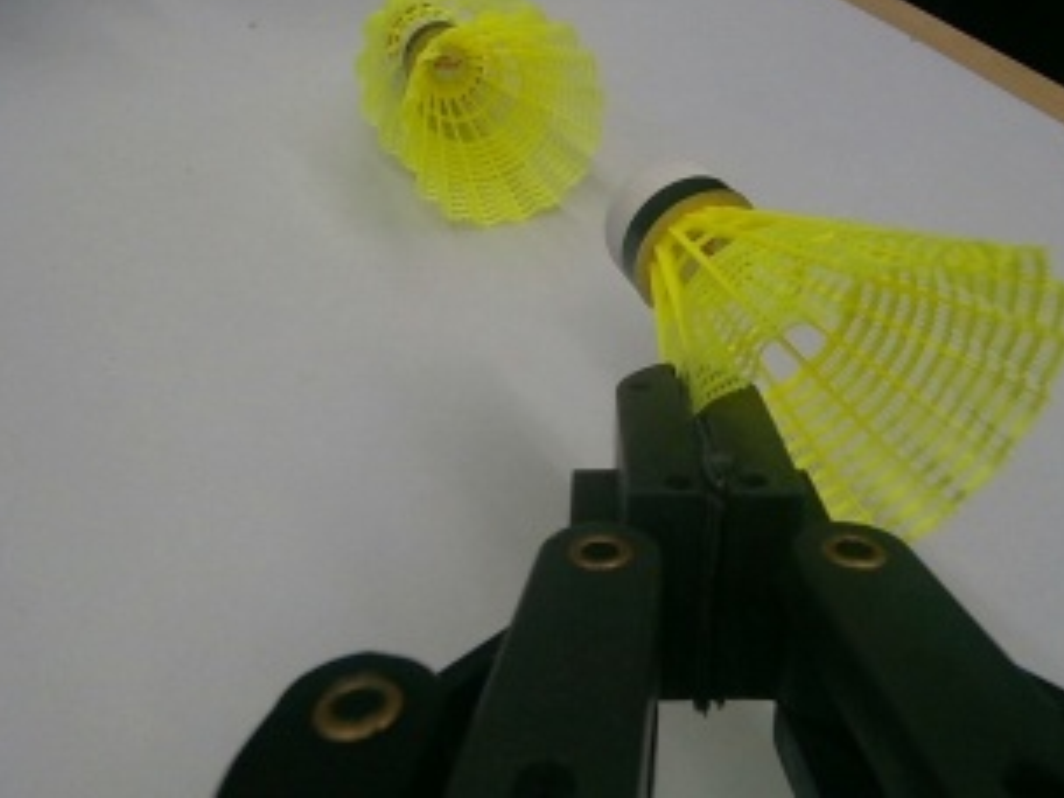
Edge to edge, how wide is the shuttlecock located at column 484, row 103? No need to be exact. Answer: 8cm
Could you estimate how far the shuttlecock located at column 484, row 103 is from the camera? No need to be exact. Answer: 26cm
